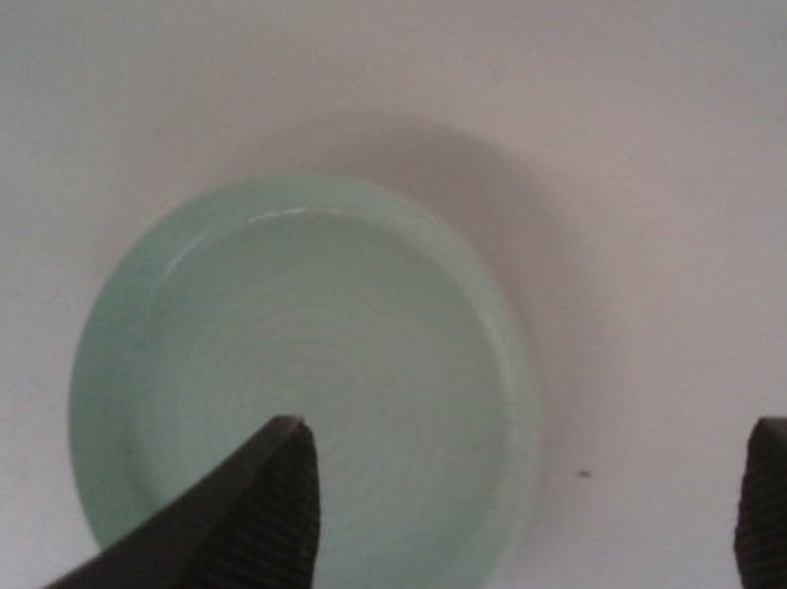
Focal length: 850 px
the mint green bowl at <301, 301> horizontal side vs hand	Left.
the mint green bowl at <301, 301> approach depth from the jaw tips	203 mm.
